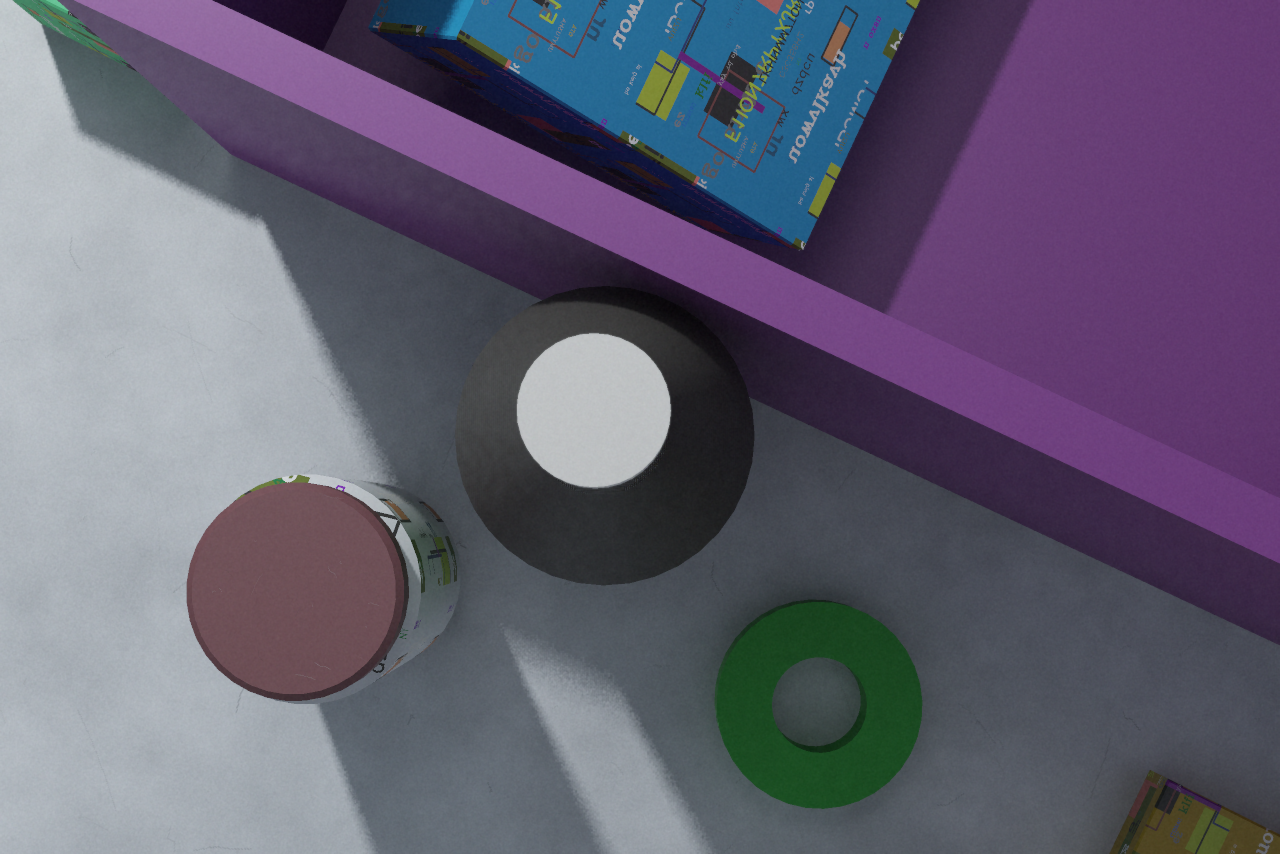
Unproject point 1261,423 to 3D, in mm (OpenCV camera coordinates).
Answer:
(216, -1, 679)

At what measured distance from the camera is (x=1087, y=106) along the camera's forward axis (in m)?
0.684

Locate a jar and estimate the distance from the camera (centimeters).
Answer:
[320, 586], 53.2 centimeters

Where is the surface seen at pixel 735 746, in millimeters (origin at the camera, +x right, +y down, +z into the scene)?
(32, 107, 658)

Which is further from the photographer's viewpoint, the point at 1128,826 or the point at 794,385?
the point at 1128,826

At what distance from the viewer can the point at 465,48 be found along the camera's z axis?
1.833 feet

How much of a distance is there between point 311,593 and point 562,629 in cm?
16.1

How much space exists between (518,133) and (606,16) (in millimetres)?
114

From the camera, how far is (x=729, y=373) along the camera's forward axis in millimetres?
489

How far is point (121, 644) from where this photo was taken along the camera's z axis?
67.8 cm

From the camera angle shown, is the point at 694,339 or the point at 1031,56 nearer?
the point at 694,339

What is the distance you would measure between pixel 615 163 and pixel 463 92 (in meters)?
0.082

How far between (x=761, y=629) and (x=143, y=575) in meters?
0.215

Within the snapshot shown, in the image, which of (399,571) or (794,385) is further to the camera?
(794,385)

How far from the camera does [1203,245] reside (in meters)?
0.682

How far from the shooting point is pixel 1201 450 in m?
0.678

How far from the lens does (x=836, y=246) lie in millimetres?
682

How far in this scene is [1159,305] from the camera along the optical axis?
681mm
